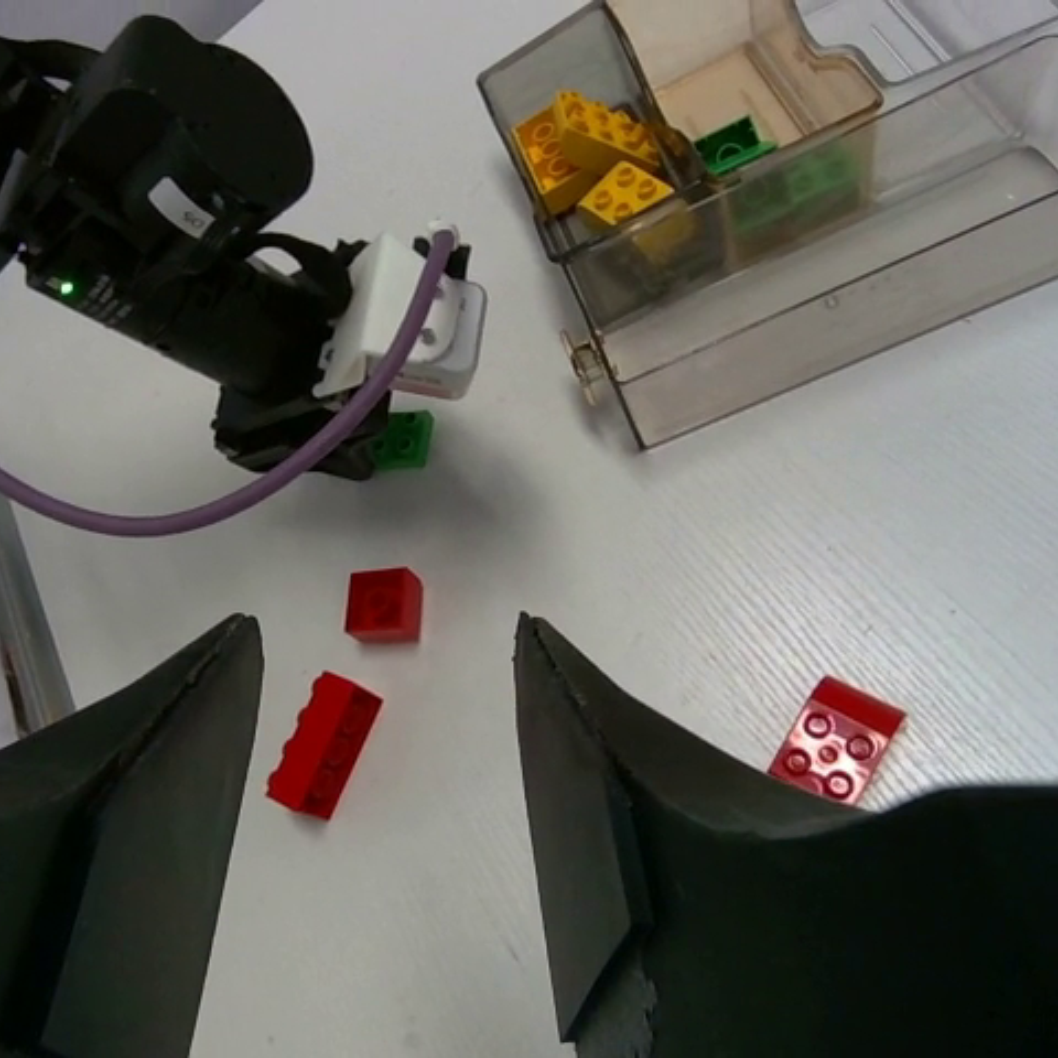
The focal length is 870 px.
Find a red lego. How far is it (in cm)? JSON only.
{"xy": [331, 728], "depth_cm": 39.8}
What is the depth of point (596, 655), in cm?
39.3
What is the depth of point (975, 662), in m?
0.330
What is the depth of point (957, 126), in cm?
39.8
